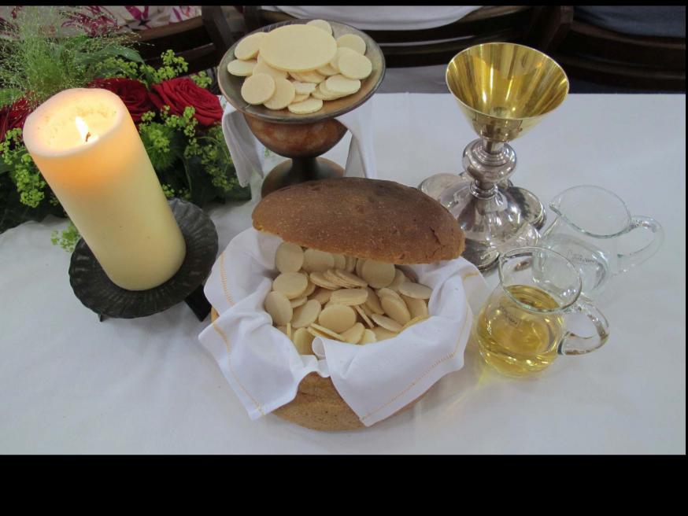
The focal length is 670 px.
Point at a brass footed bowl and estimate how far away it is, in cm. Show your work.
Location: (301, 127)
Opposite edges: (263, 194), (375, 43)
Size in the image = sqrt((375 - 263)^2 + (194 - 43)^2) = 188 px
Physical size ≈ 18.3 cm
Distance from the camera = focal length * physical size / size in the image = 670 * 18.3 / 188 = 65.2 cm
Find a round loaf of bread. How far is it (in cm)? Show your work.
Location: (363, 221)
Opposite edges: (256, 207), (464, 235)
Size in the image = sqrt((464 - 256)^2 + (235 - 207)^2) = 210 px
Physical size ≈ 18.5 cm
Distance from the camera = focal length * physical size / size in the image = 670 * 18.5 / 210 = 59.0 cm
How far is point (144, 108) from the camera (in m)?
0.70
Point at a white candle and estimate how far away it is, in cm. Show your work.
Location: (107, 185)
Opposite edges: (55, 95), (162, 282)
Size in the image = sqrt((162 - 55)^2 + (282 - 95)^2) = 215 px
Physical size ≈ 17.9 cm
Distance from the camera = focal length * physical size / size in the image = 670 * 17.9 / 215 = 55.8 cm
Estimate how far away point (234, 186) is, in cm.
75.4
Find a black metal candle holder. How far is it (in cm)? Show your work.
Location: (160, 294)
Opposite edges: (80, 300), (216, 250)
Size in the image = sqrt((216 - 80)^2 + (300 - 250)^2) = 145 px
Physical size ≈ 13.8 cm
Distance from the camera = focal length * physical size / size in the image = 670 * 13.8 / 145 = 63.8 cm
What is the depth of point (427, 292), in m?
0.61
